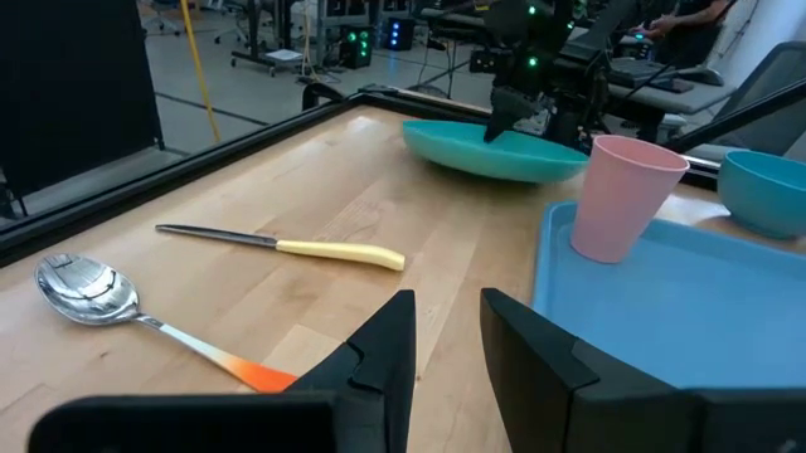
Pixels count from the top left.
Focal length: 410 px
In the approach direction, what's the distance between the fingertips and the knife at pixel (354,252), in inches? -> 8.7 in.
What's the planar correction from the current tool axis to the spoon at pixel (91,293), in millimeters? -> Go 209 mm to the left and 69 mm down.
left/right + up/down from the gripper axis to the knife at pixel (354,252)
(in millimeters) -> The alignment correction needed for the knife at pixel (354,252) in gripper coordinates is 55 mm to the left and 80 mm down.
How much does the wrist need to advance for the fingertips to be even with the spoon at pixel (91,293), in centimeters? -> About 12.8 cm.
